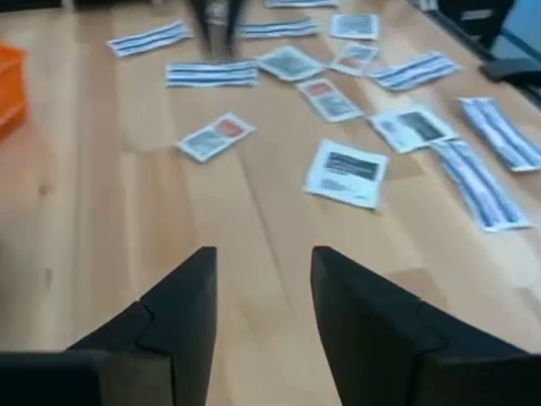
Input: Tell me how far into the scene point <340, 216> sits, measured from the camera. Report lengths in cm.
Output: It's roughly 30.2 cm from the lens.
Input: What distance is point <72, 103> from the camera at (cm)?
Output: Looks like 37.0 cm.
Input: depth of point <351, 210>
Report lengths in cm.
Output: Roughly 30.6 cm from the viewpoint.
Input: So how far away from us is point <516, 74> in this picture (cm)?
Output: 43.1 cm or so.
